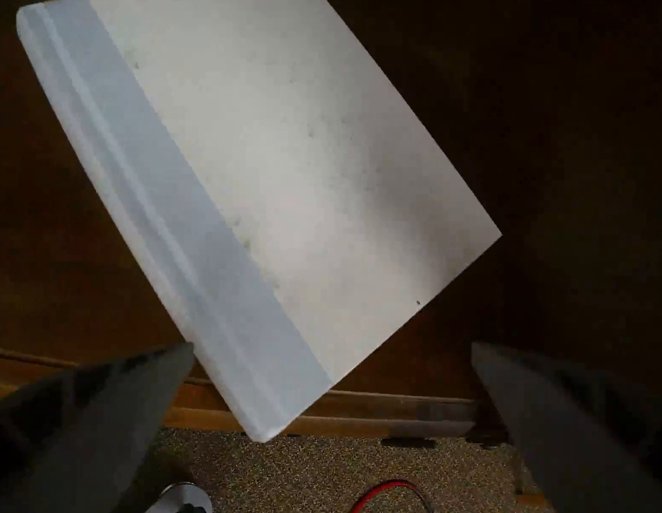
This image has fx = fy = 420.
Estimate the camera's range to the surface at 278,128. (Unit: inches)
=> I'd say 8.5in.
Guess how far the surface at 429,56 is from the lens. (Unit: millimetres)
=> Looks like 336mm.
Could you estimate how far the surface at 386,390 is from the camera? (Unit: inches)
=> 8.4in, roughly.
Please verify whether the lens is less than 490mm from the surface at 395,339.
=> Yes
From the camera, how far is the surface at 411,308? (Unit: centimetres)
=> Depth: 21.4cm.
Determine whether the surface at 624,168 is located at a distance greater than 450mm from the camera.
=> No
